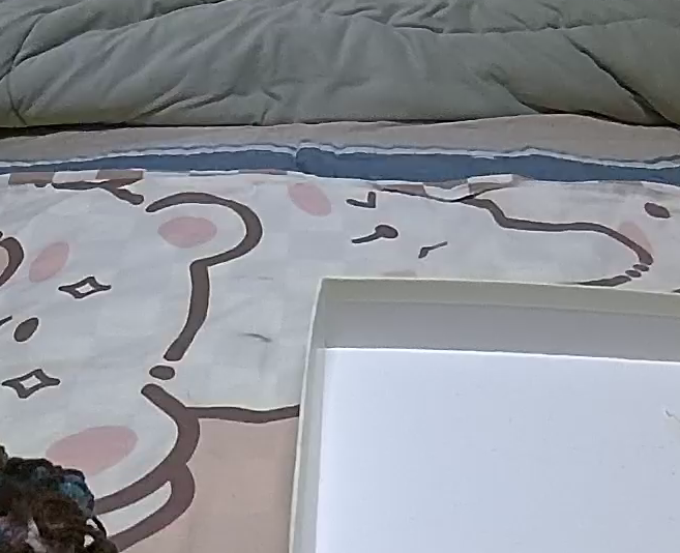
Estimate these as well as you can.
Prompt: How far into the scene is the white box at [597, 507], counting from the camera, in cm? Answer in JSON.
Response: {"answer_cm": 37.2}

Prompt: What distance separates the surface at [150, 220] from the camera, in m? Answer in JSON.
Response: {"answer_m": 0.598}

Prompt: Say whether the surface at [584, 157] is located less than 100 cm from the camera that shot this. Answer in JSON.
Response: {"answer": true}

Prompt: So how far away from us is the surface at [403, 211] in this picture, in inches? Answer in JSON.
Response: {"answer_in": 24.6}

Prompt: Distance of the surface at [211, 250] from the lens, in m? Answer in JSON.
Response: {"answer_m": 0.565}

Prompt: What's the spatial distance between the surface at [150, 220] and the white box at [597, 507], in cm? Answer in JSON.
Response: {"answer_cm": 39.7}

